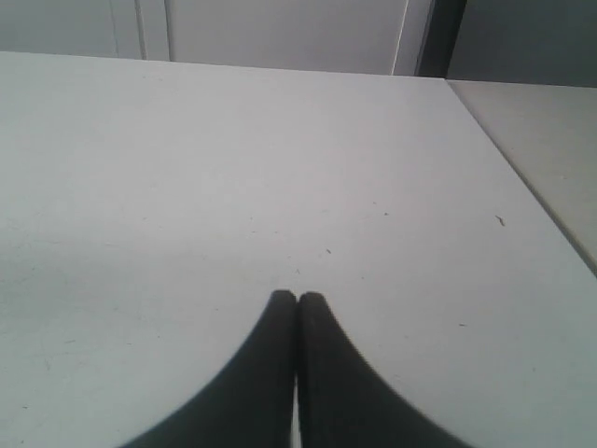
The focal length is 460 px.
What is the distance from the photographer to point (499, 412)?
27.1 cm

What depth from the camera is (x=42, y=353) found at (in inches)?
11.07

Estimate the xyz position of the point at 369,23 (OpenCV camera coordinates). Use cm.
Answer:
(16.3, -40.5, 103.8)

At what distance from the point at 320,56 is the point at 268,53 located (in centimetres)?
12.4

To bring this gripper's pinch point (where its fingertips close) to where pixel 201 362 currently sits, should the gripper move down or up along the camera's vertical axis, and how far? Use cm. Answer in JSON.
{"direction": "down", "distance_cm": 6.5}

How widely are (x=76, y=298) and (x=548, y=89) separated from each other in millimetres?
695

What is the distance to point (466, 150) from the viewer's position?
0.520 m

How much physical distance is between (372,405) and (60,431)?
9.44 inches

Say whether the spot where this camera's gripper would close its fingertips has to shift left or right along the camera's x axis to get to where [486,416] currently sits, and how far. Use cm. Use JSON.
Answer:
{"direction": "right", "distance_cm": 11.0}

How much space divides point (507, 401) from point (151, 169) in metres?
0.353

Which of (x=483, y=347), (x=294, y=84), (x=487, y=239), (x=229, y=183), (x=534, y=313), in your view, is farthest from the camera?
(x=294, y=84)

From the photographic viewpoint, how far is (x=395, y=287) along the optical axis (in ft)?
1.131

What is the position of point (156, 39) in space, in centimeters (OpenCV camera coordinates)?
(-33.1, -38.7, 108.9)

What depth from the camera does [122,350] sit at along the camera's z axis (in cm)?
28.7

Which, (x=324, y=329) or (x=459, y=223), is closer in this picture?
(x=324, y=329)

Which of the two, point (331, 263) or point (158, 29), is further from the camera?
point (158, 29)

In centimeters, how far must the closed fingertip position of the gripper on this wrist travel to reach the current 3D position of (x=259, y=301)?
21.0

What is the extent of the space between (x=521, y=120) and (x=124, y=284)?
0.521 m

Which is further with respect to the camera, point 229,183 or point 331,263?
point 229,183

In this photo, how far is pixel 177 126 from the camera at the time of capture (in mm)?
524

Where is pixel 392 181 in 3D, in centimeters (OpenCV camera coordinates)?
(9.5, -2.3, 45.9)

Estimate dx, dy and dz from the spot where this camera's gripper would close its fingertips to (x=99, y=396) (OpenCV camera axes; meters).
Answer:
(-0.111, 0.076, 0.142)

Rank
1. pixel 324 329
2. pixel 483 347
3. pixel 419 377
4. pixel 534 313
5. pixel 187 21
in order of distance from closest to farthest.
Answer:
pixel 324 329, pixel 419 377, pixel 483 347, pixel 534 313, pixel 187 21

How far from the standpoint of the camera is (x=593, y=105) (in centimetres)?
66.1

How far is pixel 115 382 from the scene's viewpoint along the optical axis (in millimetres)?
269

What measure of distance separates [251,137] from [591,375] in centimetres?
37.3

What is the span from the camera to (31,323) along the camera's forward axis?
0.298 metres
